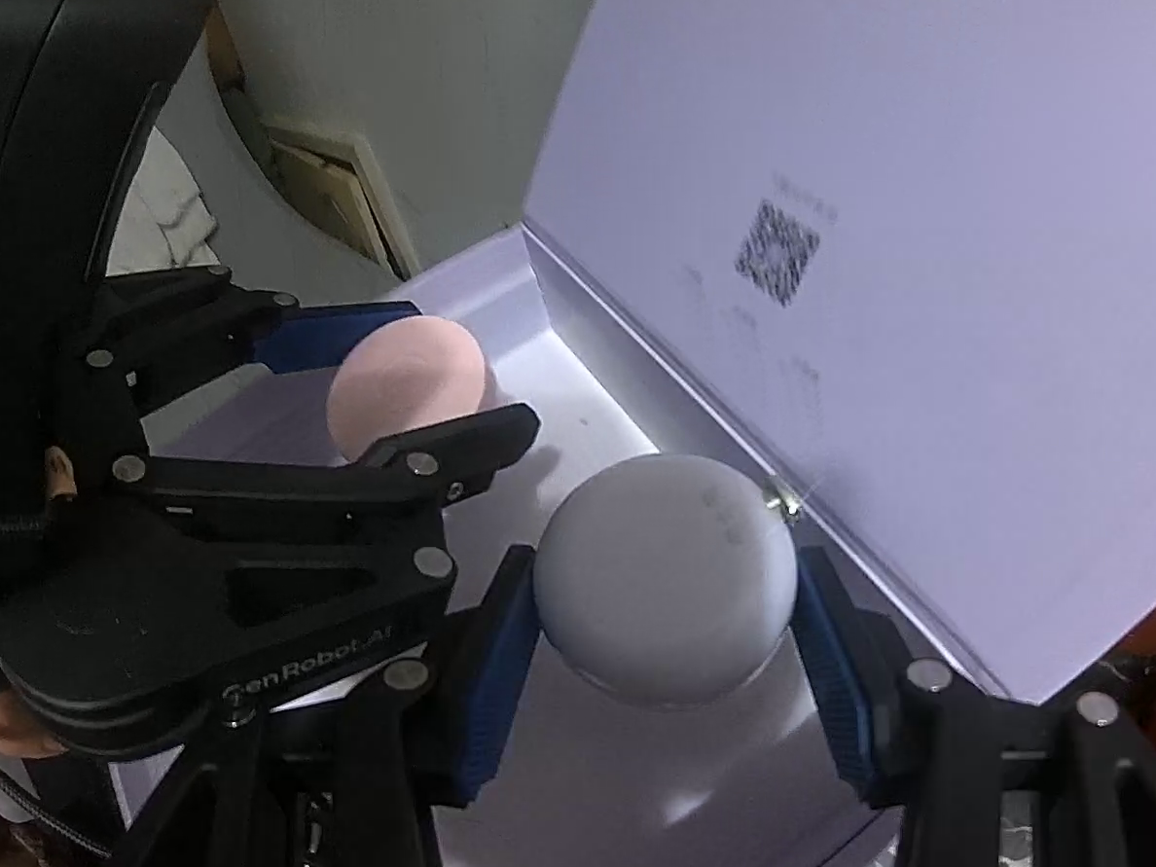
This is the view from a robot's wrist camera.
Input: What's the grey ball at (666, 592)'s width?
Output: 1.9 inches
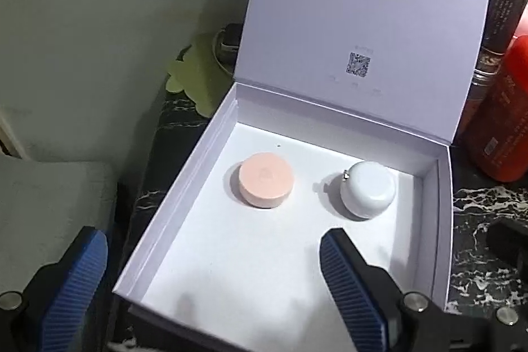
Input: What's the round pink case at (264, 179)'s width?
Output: 2.0 inches
